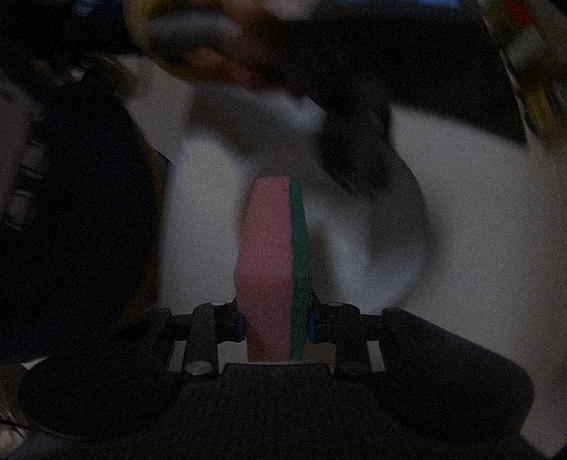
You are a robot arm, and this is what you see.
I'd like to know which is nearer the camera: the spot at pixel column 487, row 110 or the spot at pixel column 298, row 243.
The spot at pixel column 298, row 243.
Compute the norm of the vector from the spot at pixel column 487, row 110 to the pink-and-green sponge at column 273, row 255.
41.5 cm.
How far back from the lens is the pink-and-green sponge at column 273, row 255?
10.4 cm.
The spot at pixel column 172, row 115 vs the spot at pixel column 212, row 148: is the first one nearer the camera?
No.
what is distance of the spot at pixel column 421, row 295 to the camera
26.9 cm.
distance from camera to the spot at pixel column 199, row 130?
30.3 cm.
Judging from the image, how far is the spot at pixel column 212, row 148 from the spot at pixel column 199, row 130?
3.3 cm.
